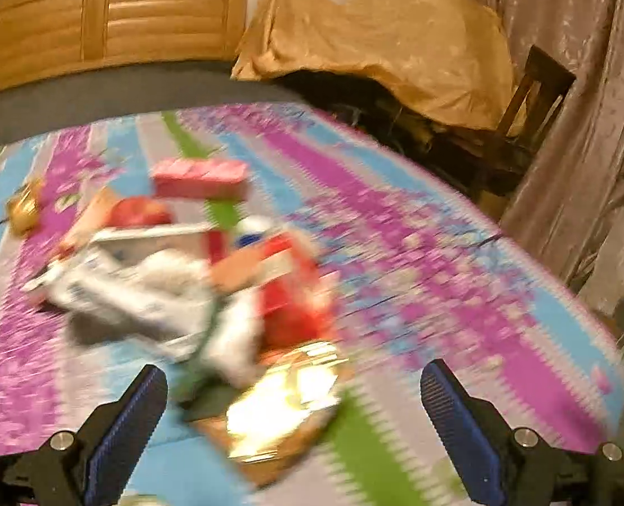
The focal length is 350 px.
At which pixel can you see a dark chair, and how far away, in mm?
[527, 96], 1130 mm

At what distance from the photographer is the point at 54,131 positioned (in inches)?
24.28

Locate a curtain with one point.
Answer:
(618,46)

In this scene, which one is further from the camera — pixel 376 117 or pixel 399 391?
pixel 376 117

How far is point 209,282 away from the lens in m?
0.291

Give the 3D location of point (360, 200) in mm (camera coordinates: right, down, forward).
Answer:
(71, -76, 497)

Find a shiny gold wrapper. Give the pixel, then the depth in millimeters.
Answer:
[285,412], 189 millimeters

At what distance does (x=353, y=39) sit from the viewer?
1330 millimetres

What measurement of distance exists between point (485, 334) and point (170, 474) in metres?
0.312

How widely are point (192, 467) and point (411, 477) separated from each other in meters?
0.147

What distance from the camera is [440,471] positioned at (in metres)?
0.196

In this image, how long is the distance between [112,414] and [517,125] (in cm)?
159.2

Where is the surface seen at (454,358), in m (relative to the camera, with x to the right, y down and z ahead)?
(0.133, 0.095, 0.289)

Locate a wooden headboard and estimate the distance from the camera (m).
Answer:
(101,19), 1.109 m

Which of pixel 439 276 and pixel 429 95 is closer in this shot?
pixel 439 276

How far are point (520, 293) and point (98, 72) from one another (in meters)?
1.710

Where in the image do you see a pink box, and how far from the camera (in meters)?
[201,177], 0.441 meters

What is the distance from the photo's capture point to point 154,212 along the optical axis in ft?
1.059

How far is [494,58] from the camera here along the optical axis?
1341 mm

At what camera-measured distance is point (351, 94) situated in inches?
55.46

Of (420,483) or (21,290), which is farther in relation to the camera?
(21,290)

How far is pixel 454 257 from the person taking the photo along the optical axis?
0.420 m

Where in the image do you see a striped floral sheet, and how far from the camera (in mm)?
(433, 266), 397 mm
